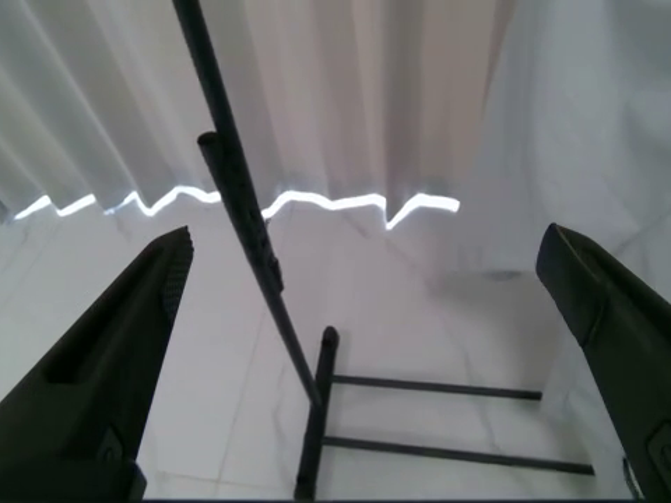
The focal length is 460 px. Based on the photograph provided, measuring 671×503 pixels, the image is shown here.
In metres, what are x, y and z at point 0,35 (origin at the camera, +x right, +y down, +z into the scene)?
(-0.791, -0.512, 1.046)

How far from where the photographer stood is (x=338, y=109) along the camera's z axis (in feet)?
3.756

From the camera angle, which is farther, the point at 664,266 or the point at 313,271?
the point at 313,271

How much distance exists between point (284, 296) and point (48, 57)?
835 millimetres

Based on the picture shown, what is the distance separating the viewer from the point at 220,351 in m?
1.116

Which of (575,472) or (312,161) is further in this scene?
(312,161)

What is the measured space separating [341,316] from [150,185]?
74.3cm

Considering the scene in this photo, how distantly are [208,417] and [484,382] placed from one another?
2.047ft

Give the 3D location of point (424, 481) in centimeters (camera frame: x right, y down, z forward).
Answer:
(17.6, 45.6, 88.7)

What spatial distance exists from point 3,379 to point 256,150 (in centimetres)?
88.8

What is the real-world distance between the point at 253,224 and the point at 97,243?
3.486 feet

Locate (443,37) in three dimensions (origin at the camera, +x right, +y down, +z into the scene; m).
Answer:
(0.235, -0.465, 0.977)

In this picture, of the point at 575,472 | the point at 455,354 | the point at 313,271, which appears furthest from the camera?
the point at 313,271

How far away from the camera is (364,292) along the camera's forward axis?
1.182 meters

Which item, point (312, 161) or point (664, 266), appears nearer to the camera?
point (664, 266)

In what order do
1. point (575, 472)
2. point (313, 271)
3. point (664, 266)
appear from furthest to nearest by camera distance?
point (313, 271) > point (575, 472) > point (664, 266)

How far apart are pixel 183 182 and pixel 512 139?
1138 mm

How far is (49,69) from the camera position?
1114mm

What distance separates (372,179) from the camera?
1316 mm

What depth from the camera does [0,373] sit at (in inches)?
44.95

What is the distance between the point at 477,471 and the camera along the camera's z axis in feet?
2.914

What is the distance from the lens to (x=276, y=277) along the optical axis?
2.099 feet

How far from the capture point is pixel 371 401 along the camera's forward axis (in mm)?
998
